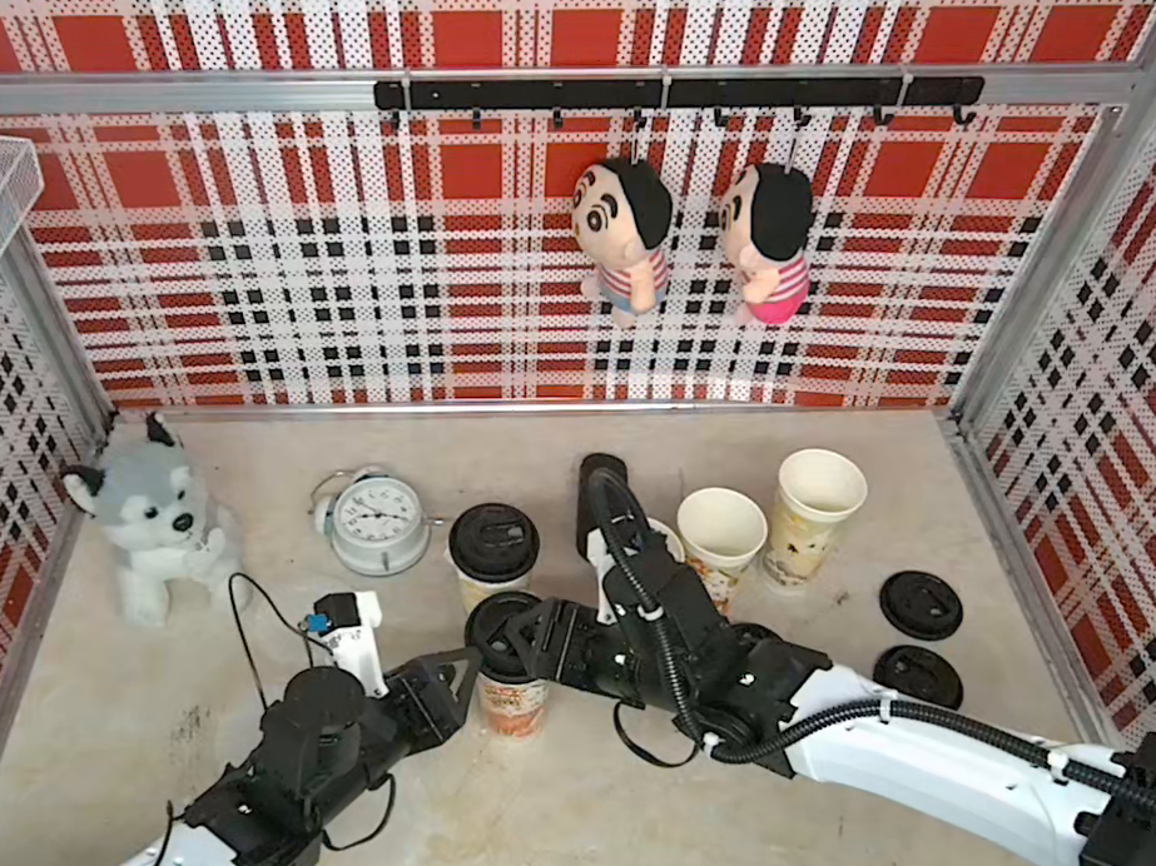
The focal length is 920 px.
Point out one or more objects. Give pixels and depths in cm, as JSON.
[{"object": "hanging doll pink shirt", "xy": [767, 227], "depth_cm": 95.9}, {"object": "white twin-bell alarm clock", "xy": [372, 522], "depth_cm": 106.7}, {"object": "hanging boy doll striped shirt", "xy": [625, 210], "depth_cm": 92.6}]
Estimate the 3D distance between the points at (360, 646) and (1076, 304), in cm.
91.4
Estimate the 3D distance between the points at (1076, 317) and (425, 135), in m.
0.773
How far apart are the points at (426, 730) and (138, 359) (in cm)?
74.0
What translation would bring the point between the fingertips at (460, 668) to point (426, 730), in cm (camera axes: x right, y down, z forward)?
-2.2, 3.0, -10.3
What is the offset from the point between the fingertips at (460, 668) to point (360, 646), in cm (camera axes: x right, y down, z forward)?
-7.7, -3.5, -8.9
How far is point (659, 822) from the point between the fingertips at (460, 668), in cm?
25.6
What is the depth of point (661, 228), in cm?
97.2
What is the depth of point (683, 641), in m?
0.629
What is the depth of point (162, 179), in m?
1.008
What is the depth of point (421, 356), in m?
1.239
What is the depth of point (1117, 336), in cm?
98.8
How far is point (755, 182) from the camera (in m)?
0.961
